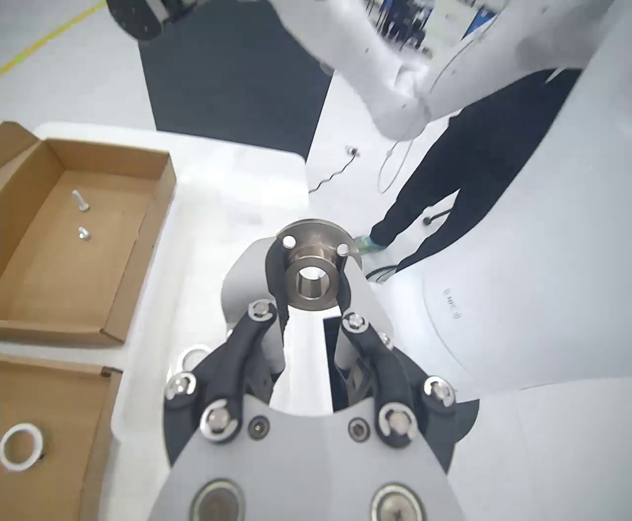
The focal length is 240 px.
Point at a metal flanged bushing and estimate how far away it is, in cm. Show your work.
Location: (317, 246)
Edges: (314, 219), (329, 308)
Size in pixels = sqrt((329 - 314)^2 + (308 - 219)^2) = 90 px
Actual size: about 5.1 cm
Distance from the camera = focal length * actual size / size in pixels = 240 * 5.1 / 90 = 13.6 cm
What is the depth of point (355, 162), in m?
2.027
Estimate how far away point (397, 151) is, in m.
2.311
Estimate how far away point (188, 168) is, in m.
0.492
